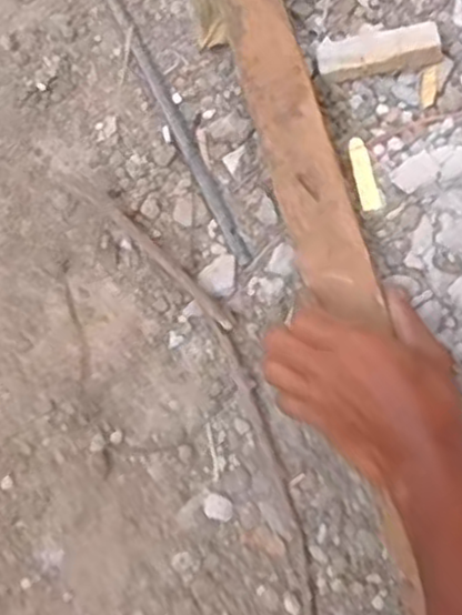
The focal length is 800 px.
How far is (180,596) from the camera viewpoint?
1.993 feet

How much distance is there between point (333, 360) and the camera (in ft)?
1.736

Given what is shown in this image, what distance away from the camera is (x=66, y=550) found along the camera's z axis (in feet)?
2.034

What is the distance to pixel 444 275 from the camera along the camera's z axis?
1.950 ft

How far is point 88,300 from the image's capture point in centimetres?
63.6

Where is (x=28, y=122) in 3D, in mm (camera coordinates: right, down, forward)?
(-166, -155, 675)

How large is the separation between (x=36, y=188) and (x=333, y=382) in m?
0.299

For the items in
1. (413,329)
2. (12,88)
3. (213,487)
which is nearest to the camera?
(413,329)

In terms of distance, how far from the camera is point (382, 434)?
1.692ft

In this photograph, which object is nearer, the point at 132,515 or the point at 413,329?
the point at 413,329

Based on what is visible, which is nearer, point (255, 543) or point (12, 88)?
point (255, 543)

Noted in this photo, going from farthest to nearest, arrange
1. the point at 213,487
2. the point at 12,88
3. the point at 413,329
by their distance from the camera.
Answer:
the point at 12,88 → the point at 213,487 → the point at 413,329

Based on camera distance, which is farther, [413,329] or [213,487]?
[213,487]

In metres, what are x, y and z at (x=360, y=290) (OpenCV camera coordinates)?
(0.093, -0.013, 0.566)

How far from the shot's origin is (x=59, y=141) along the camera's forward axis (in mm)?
669

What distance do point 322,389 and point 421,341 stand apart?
0.250ft

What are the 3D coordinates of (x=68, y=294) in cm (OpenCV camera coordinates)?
(-12.3, -1.2, 63.9)

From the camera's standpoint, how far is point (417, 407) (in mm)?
503

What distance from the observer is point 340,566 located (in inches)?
23.21

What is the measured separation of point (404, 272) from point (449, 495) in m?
0.196

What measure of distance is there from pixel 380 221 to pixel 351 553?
0.245 meters

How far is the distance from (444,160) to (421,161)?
0.019 metres
